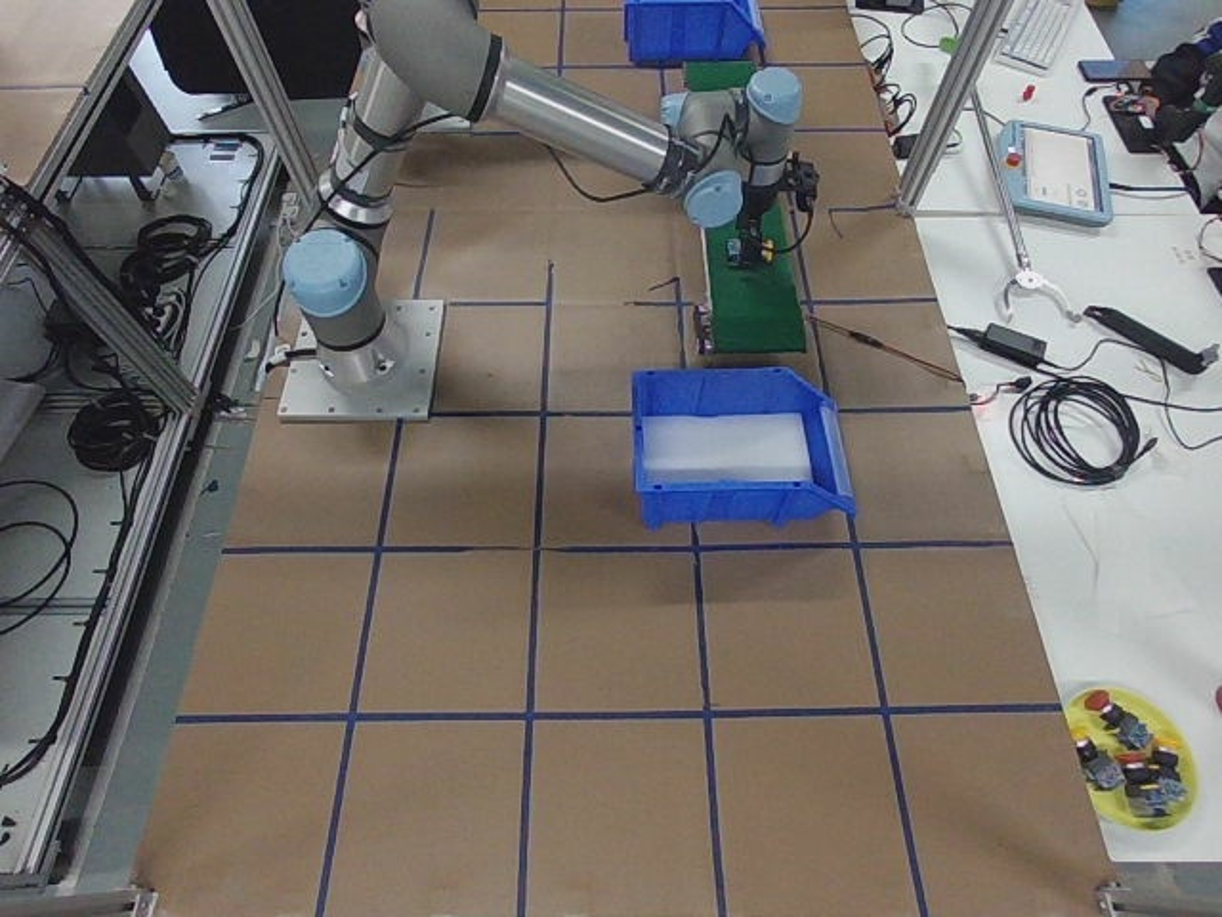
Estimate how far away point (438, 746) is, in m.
0.930
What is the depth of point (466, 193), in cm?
144.6
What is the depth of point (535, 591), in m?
1.028
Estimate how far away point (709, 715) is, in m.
0.942
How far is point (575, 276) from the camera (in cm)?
133.5
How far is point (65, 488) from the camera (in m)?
1.858
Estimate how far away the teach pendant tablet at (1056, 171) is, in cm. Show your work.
Real size ~ 22.0 cm
Opposite edges: (1005, 171), (1106, 171)
Size in the image = 1106 - 1005 = 101 px
Focal length ~ 700 px
Distance from the camera = focal length * real size / size in the image = 700 * 22.0 / 101 = 152.5 cm
